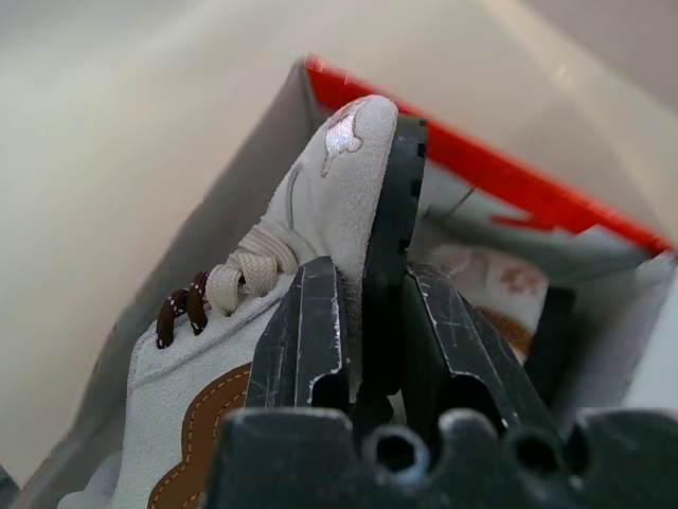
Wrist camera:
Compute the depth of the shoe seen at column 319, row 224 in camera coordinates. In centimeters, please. 10.4 centimeters
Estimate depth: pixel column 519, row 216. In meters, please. 0.144 meters
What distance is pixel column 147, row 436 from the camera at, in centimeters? 11.0 centimeters
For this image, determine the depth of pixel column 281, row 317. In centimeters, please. 7.3 centimeters
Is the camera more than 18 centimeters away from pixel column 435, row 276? No
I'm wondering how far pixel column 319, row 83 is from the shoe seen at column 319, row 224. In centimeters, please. 7.1 centimeters
